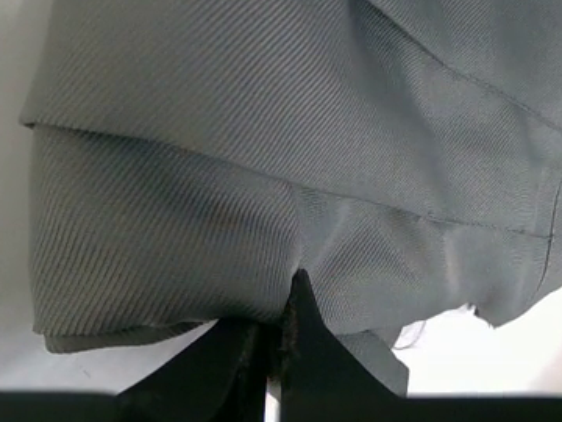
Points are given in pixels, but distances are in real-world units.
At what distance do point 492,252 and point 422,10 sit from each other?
0.324 ft

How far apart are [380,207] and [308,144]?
41 millimetres

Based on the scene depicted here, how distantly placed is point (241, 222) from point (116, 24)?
4.3cm

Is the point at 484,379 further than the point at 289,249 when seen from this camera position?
Yes

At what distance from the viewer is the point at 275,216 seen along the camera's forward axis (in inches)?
5.00

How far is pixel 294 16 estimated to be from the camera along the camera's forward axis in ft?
0.39

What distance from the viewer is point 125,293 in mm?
115

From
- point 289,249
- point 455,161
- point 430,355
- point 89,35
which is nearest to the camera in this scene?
point 89,35

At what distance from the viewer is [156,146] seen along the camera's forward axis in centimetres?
11.3

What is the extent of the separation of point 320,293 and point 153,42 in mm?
82

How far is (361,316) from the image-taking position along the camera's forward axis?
0.18m

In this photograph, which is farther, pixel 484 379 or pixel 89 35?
pixel 484 379

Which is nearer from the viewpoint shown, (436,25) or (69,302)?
(69,302)

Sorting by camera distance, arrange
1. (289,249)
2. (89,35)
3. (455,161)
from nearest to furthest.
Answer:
(89,35), (289,249), (455,161)

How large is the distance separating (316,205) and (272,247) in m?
0.02

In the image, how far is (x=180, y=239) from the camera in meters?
0.12

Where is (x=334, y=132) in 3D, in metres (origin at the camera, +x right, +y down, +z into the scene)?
(0.012, -0.017, 0.132)

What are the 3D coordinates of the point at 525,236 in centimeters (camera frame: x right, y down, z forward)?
(9.0, 1.0, 22.2)

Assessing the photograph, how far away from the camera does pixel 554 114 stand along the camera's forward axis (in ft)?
0.67

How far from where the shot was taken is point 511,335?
0.29 meters

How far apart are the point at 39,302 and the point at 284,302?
0.152 feet

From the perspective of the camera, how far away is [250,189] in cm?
12.3

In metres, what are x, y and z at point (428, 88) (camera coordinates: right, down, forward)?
(0.039, -0.032, 0.161)
